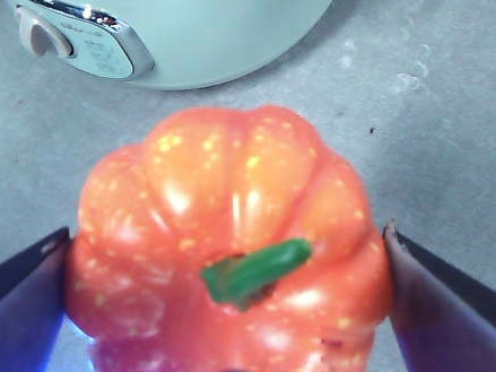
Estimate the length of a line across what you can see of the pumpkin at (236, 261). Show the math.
True size ≈ 6.6 cm
Edges: (68, 261), (388, 261)
Size in the image = 388 - 68 = 320 px
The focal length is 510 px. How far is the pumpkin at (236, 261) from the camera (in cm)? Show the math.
Depth = focal length * true size / size in the image = 510 * 6.6 / 320 = 10.5 cm
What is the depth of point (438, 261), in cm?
9.7
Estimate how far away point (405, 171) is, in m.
0.339
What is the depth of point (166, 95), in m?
0.383
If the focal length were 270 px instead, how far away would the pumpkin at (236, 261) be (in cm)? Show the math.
Depth = focal length * true size / size in the image = 270 * 6.6 / 320 = 5.6 cm
